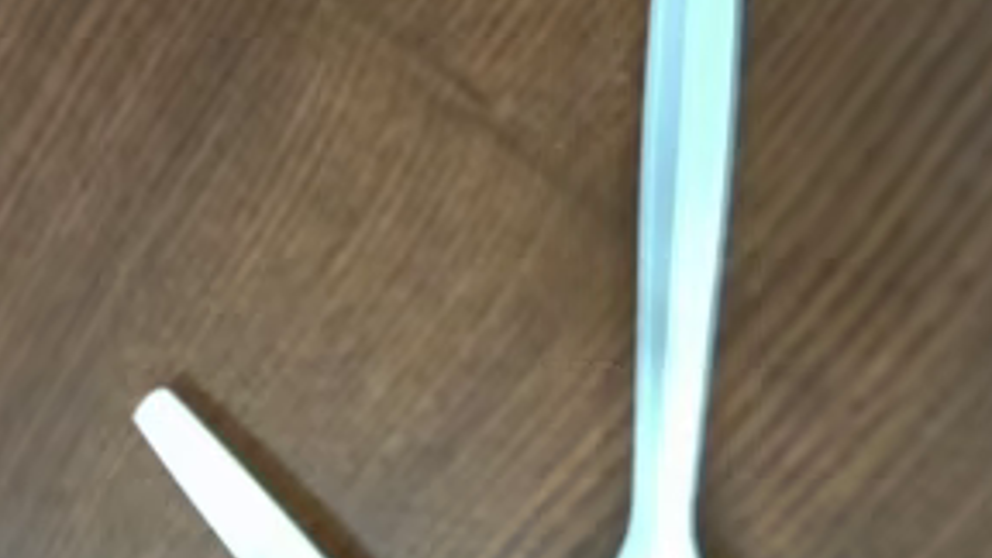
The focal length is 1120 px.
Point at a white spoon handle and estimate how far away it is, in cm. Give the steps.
Pixel: (690, 108)
Edges: (643, 178), (729, 183)
Apparent span = √((729 − 643)² + (183 − 178)²) = 86 px
Real span ≈ 1.2 cm
Distance = focal length × real span / apparent span = 1120 × 1.2 / 86 = 15.6 cm
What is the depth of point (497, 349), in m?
0.17
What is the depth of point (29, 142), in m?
0.18
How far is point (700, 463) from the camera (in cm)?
16.1
